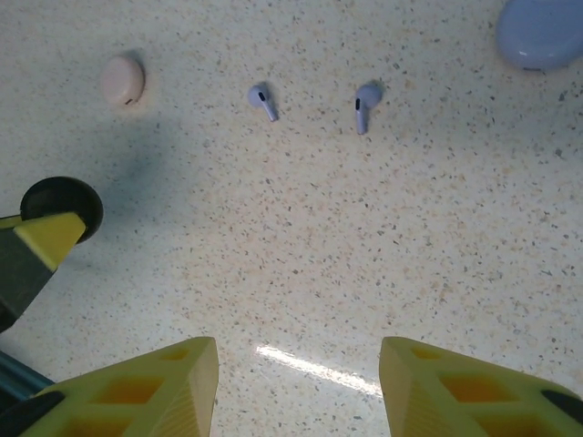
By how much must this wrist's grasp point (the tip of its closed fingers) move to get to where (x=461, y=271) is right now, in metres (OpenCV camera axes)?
(0.103, -0.004, 0.127)

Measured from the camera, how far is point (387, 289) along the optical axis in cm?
24.0

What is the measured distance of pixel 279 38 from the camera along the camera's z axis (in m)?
0.282

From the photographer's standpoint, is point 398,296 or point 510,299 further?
point 398,296

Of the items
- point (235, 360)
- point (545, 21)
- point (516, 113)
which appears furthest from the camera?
point (235, 360)

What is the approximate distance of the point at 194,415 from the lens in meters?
0.075

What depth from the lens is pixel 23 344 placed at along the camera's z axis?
43.7 centimetres

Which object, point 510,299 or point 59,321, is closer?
point 510,299

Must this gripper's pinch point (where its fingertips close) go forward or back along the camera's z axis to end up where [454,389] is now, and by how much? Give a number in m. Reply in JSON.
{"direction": "back", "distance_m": 0.022}

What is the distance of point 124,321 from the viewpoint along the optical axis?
355 mm

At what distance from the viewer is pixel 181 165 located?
325mm

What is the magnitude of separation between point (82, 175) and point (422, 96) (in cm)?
35.5

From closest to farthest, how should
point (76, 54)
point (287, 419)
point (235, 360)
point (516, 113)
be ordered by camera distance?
point (516, 113) → point (287, 419) → point (235, 360) → point (76, 54)

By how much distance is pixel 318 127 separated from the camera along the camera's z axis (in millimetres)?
265

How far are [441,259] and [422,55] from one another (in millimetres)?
134

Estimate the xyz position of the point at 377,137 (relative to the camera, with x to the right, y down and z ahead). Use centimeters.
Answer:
(5.8, -5.9, 24.5)

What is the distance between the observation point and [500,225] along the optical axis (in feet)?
0.693

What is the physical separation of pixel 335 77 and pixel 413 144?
0.252ft

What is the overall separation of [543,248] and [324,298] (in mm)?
139

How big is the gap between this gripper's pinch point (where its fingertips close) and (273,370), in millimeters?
203

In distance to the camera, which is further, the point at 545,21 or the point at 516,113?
the point at 516,113

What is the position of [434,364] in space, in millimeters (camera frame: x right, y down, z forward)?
(29, 29, 73)

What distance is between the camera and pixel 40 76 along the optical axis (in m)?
0.431

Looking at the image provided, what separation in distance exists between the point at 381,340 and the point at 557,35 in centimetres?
20.2

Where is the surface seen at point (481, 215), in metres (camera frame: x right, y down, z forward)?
(0.115, -0.004, 0.216)

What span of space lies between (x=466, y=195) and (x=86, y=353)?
0.401 metres

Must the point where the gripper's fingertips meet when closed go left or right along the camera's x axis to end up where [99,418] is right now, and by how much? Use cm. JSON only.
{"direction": "left", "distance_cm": 3.3}
